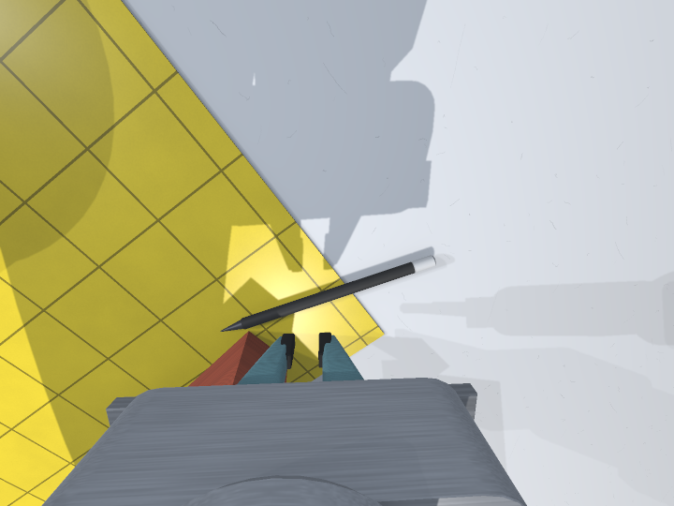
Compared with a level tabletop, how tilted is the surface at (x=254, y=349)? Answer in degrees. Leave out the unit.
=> 90
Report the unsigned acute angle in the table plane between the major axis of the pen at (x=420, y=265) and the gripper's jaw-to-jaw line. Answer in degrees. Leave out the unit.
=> 17
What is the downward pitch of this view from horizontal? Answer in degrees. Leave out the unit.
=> 69
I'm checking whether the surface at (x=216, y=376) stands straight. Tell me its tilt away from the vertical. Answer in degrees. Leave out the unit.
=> 0
